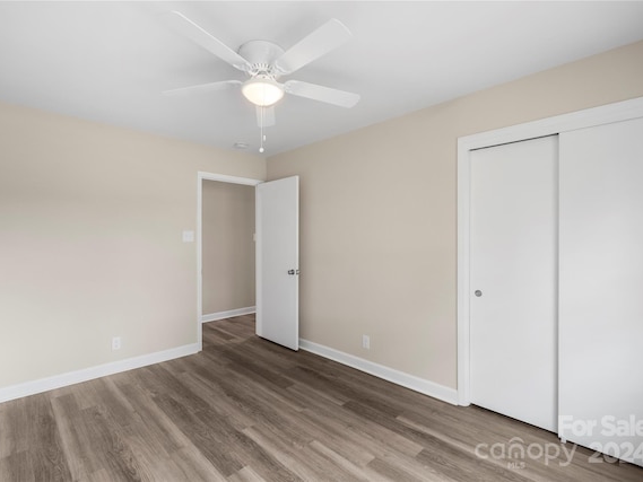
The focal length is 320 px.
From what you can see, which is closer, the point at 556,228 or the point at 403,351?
the point at 556,228

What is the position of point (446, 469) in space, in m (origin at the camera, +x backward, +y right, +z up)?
(-1.87, 0.73, -1.33)

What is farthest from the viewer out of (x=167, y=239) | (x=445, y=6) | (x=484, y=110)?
(x=167, y=239)

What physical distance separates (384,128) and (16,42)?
8.78ft

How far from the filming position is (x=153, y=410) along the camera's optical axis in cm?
244

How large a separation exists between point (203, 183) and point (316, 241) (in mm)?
2367

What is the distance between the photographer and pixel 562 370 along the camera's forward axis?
213 cm

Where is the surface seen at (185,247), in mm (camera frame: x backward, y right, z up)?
(-3621, -1571, -78)

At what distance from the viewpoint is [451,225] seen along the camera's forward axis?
2.61 m

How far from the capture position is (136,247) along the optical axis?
128 inches

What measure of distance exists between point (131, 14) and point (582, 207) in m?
2.79

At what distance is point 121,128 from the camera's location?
124 inches

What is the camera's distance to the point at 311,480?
175 centimetres

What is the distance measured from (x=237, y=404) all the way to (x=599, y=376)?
2.49m

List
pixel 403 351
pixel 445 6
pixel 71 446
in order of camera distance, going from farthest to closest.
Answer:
pixel 403 351
pixel 71 446
pixel 445 6

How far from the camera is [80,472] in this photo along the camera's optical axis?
1786 mm

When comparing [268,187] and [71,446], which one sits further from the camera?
[268,187]

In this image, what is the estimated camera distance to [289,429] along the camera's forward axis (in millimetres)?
2217

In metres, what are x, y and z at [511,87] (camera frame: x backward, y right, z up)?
(-2.31, 1.35, 1.10)

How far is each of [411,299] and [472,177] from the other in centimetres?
115

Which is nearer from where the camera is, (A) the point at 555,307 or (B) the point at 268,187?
(A) the point at 555,307

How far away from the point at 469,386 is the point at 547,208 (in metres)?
1.47

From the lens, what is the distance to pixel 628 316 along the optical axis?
1.91 m
